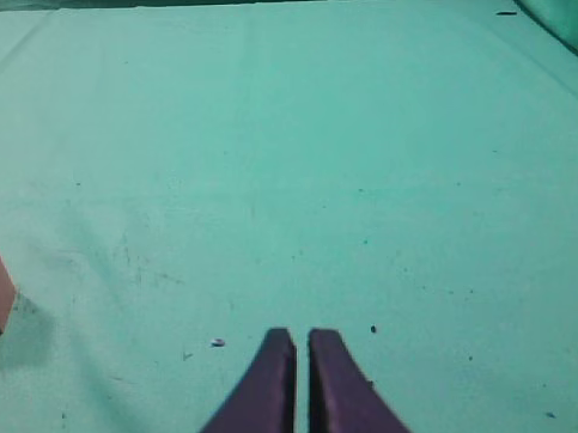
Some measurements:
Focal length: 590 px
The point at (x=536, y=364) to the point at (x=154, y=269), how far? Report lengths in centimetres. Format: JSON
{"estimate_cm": 18.9}
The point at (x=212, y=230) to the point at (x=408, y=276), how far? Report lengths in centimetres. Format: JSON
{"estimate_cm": 11.0}
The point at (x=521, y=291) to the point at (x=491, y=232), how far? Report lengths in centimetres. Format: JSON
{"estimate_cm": 4.2}
